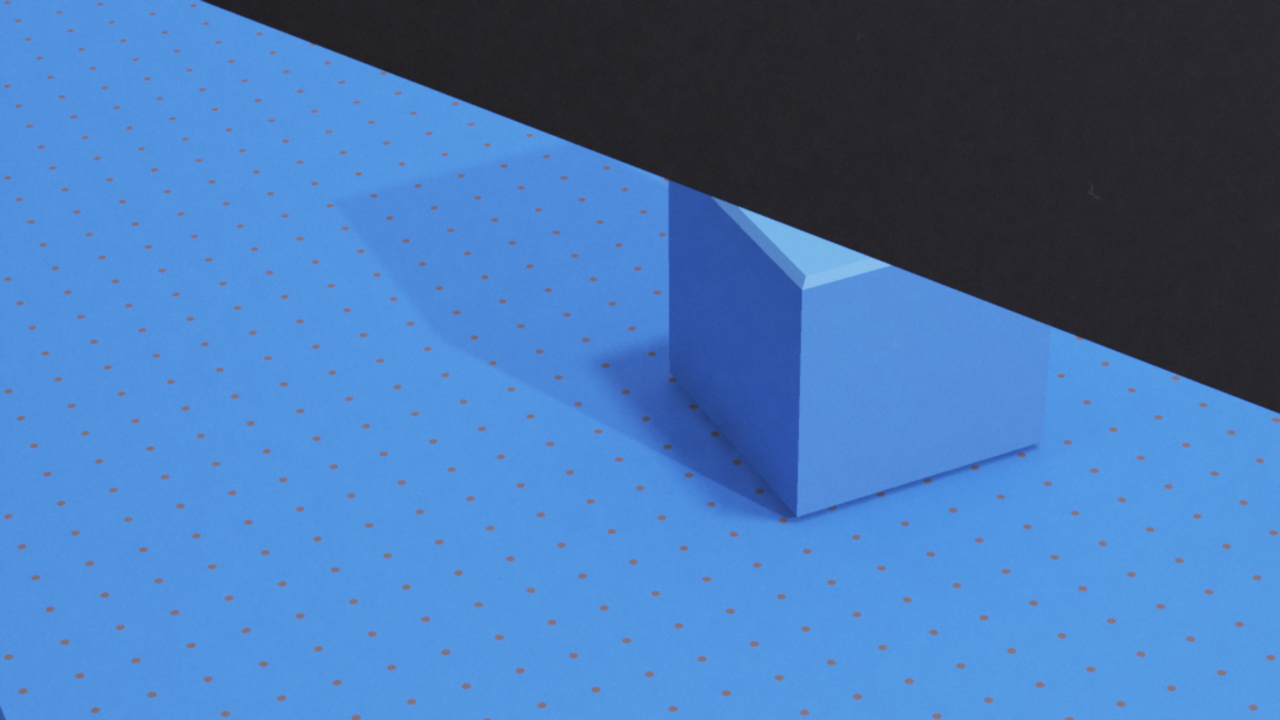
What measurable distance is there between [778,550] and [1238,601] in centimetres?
7.5

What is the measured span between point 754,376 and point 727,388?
1.3 centimetres

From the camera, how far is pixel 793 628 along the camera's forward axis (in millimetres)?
504

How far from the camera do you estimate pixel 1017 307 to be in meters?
0.313

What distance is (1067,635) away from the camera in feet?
1.648

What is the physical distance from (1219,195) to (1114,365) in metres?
0.277

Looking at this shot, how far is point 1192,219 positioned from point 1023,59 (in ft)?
0.072

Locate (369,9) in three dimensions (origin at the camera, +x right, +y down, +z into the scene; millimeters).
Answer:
(-30, -39, 352)

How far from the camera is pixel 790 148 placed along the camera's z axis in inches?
12.67

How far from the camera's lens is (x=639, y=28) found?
0.327 meters

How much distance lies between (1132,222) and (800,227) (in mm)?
41

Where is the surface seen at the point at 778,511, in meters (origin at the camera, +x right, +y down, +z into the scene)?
(0.023, 0.026, 0.530)

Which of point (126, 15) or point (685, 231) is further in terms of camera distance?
point (126, 15)

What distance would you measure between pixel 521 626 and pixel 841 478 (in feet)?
0.201

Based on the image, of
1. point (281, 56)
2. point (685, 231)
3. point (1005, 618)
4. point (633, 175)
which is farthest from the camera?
point (281, 56)

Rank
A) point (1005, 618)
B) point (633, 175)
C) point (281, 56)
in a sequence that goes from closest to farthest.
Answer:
point (1005, 618)
point (633, 175)
point (281, 56)

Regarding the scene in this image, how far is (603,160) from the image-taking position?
62.7 centimetres

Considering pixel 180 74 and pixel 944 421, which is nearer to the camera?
pixel 944 421

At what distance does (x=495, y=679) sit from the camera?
1.623ft

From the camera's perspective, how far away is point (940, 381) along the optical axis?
0.525 meters

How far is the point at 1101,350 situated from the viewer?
569 mm

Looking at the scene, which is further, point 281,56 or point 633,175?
point 281,56

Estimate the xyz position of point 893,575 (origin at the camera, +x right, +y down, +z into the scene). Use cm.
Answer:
(4.2, 3.5, 51.6)
